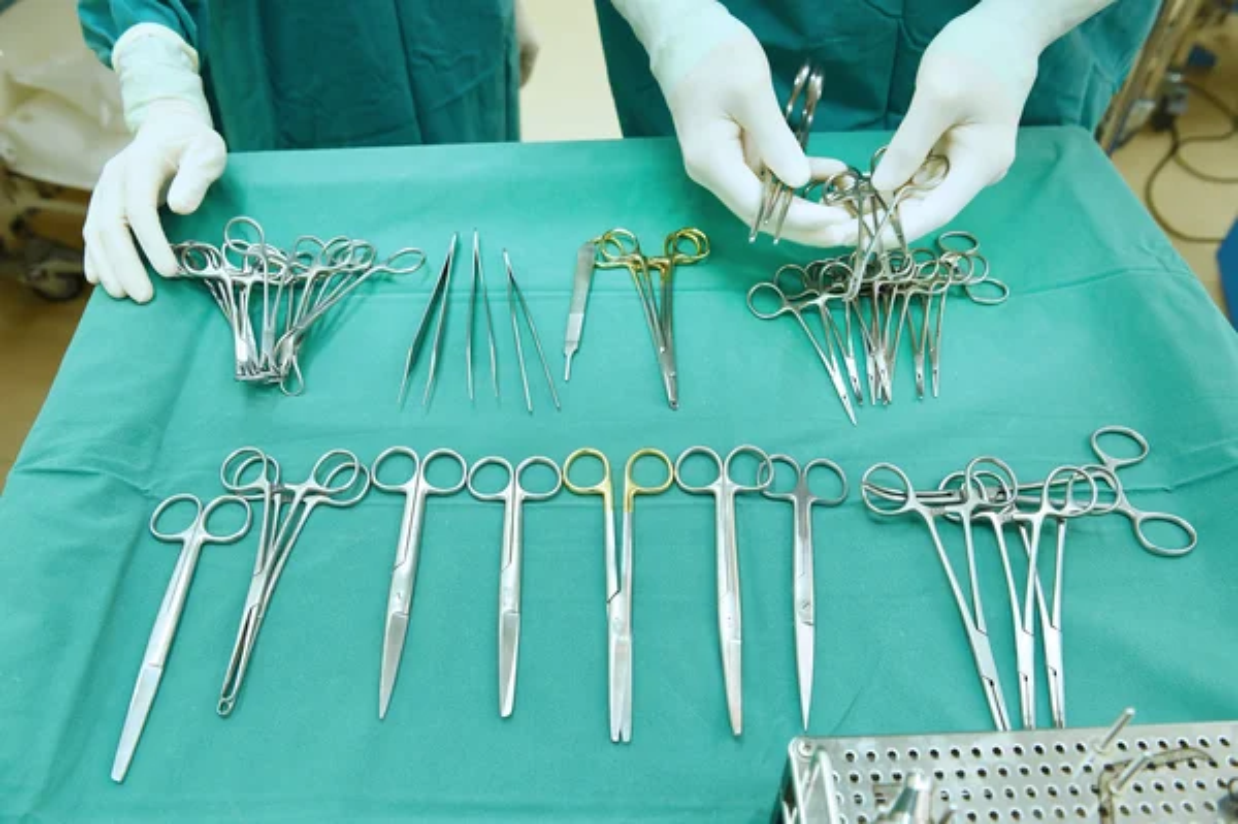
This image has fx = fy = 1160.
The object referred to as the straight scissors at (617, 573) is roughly 16.5 cm long.
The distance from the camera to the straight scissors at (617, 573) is 69.3 cm.
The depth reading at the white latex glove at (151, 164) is 86.9 cm.
